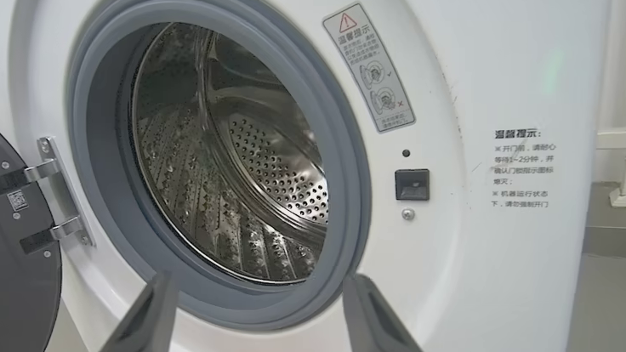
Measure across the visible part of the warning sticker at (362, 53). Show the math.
Real size ≈ 8.0 cm
Edge pixels: (341, 11), (400, 126)
Apparent size = √((400 − 341)² + (126 − 11)²) = 129 px
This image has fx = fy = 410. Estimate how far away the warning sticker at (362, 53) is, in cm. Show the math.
Depth = focal length × real size / apparent size = 410 × 8.0 / 129 = 25.4 cm
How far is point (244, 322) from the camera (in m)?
0.429
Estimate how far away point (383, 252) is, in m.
0.309
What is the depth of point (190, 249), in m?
0.514
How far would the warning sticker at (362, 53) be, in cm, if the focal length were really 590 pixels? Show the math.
Depth = focal length × real size / apparent size = 590 × 8.0 / 129 = 36.6 cm
